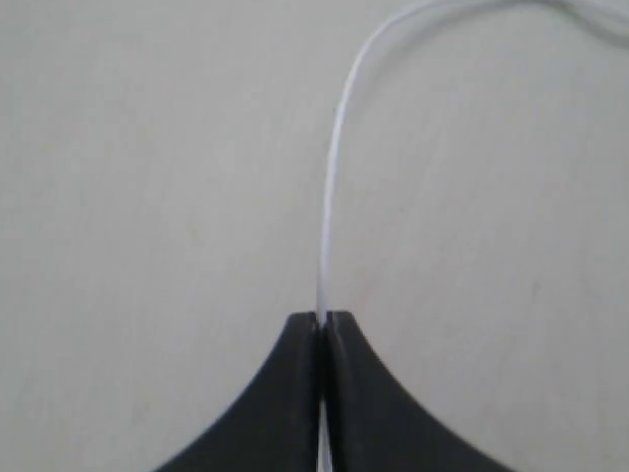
measured depth of the surface at (580, 453):
7 inches.
measured depth of the surface at (249, 132):
7 inches.
measured depth of the surface at (171, 441):
7 inches.
measured depth of the surface at (100, 189):
7 inches.
measured depth of the surface at (152, 329):
7 inches.
measured depth of the surface at (559, 256):
7 inches.
the surface at (544, 426) camera depth:
7 inches.
